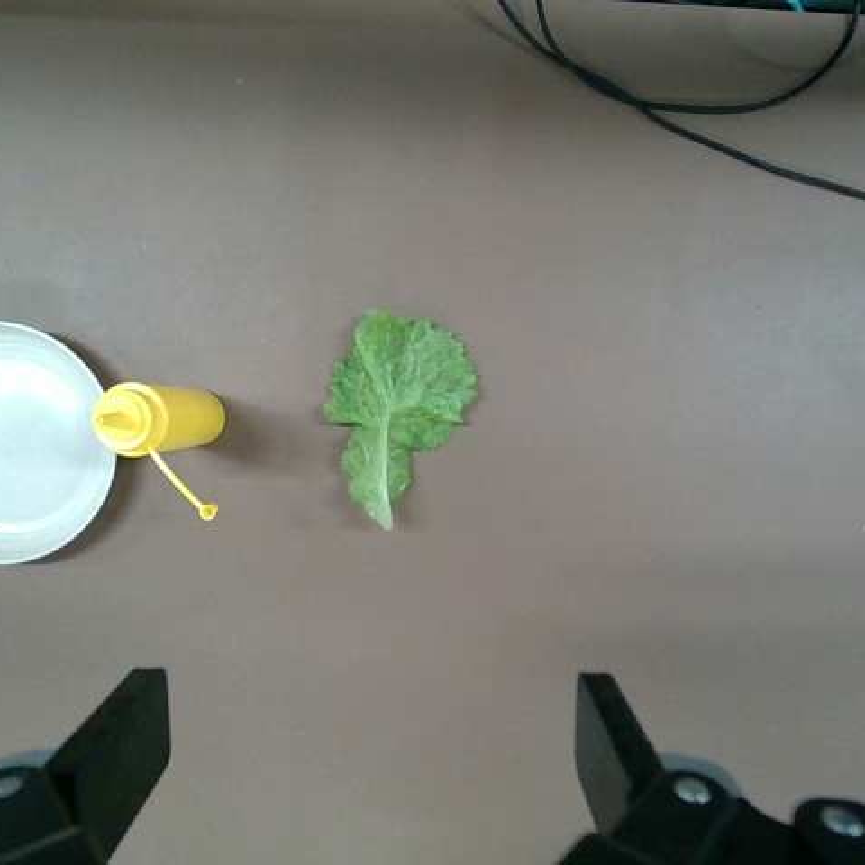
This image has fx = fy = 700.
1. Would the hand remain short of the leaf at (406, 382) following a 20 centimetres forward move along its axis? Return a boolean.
true
